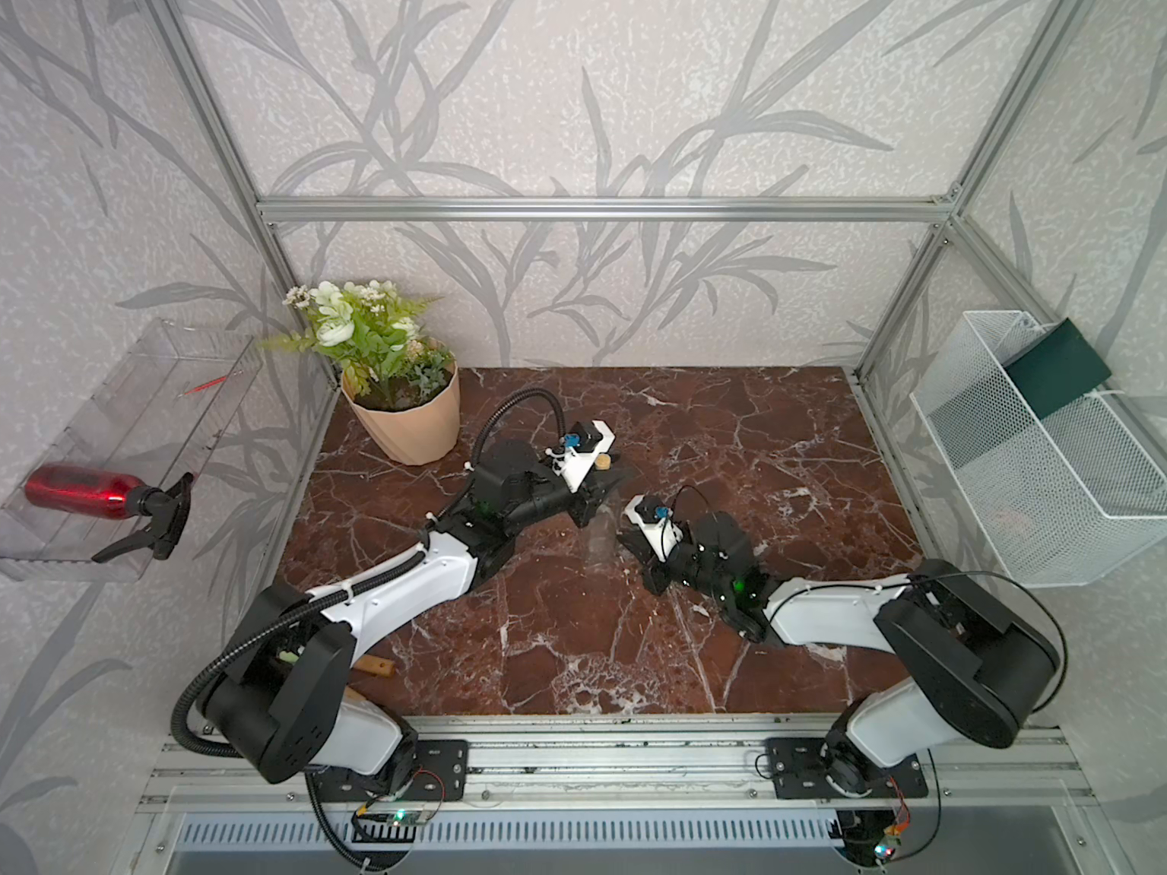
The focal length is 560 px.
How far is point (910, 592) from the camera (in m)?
0.513
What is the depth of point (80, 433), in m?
0.640
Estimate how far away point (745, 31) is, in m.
0.784
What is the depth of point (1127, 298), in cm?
69.2
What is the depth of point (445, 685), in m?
0.823
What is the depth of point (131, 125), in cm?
72.0
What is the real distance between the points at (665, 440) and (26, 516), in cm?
92.7
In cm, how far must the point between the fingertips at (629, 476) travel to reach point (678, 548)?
12.2
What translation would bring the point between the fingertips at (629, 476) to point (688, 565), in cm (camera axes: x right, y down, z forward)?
7.8, 11.9, -1.9
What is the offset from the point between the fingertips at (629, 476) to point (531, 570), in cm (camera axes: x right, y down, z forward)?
-15.0, 17.5, 16.3
